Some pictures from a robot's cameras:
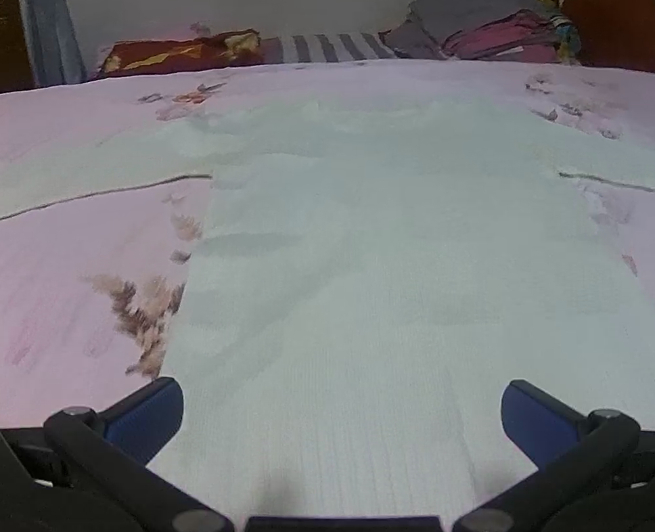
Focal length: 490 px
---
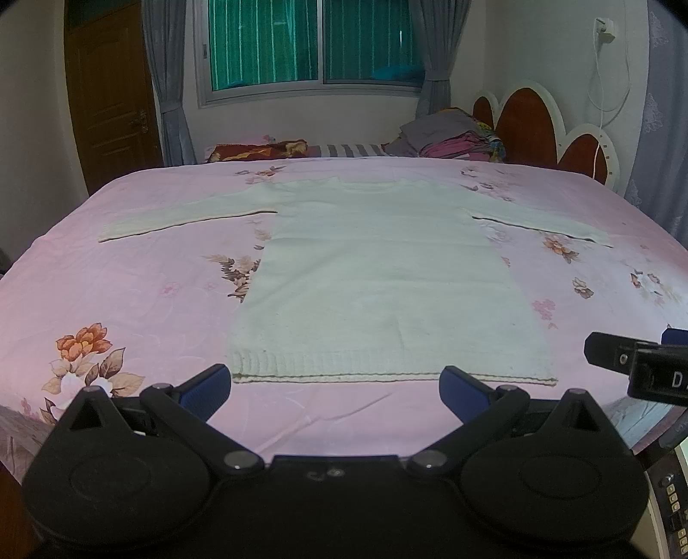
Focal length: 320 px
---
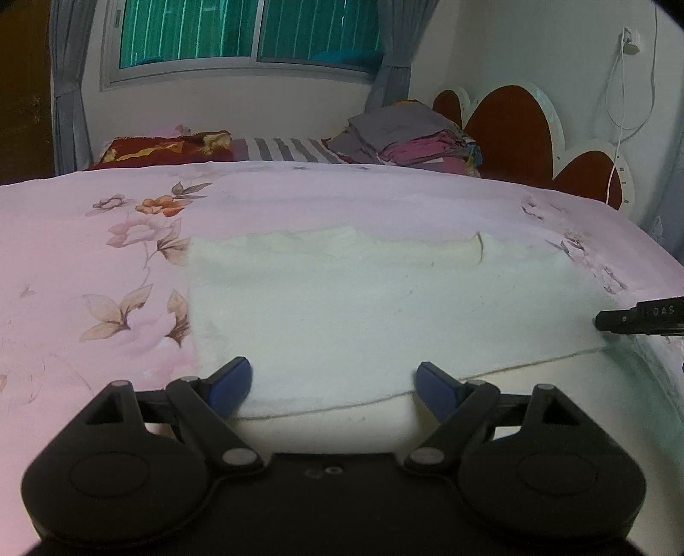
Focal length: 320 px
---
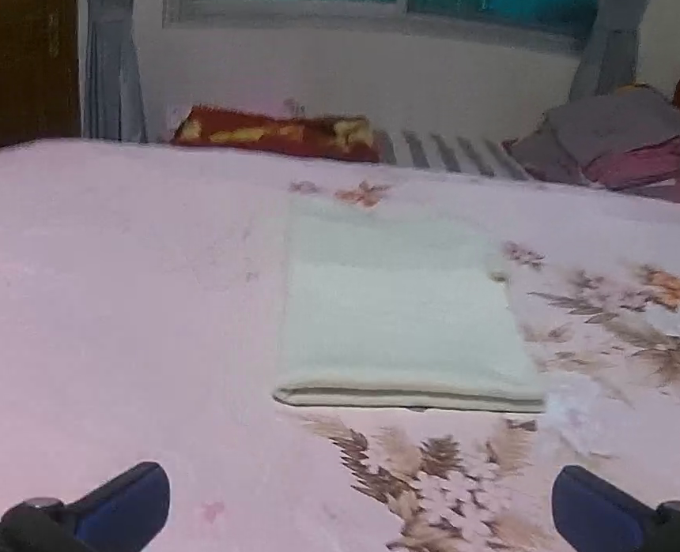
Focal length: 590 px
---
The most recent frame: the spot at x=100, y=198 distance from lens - 63 cm
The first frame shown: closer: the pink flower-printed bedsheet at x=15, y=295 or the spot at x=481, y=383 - the spot at x=481, y=383
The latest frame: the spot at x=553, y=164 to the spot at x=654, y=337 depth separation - 132 cm
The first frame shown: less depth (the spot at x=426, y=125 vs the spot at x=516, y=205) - the spot at x=516, y=205
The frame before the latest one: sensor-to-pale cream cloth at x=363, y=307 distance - 20 cm
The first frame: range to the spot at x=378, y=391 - 28 cm
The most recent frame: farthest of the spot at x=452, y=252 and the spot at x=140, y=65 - the spot at x=140, y=65
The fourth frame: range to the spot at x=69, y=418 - 33 cm
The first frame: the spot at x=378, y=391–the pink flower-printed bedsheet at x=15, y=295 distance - 30 cm
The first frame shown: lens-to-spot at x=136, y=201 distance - 45 cm
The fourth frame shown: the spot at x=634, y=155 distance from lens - 155 cm
